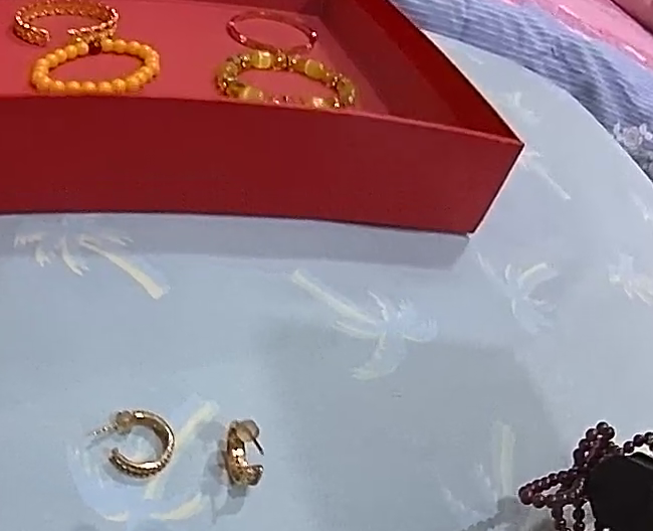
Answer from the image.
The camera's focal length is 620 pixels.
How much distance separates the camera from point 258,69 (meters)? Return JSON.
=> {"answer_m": 0.332}
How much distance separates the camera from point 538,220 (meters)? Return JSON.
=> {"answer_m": 0.306}
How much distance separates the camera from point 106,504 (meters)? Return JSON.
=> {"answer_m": 0.137}
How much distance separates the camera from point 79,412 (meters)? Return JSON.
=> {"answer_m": 0.153}
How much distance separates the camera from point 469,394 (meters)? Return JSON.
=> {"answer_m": 0.203}
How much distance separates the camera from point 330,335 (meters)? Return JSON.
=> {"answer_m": 0.201}
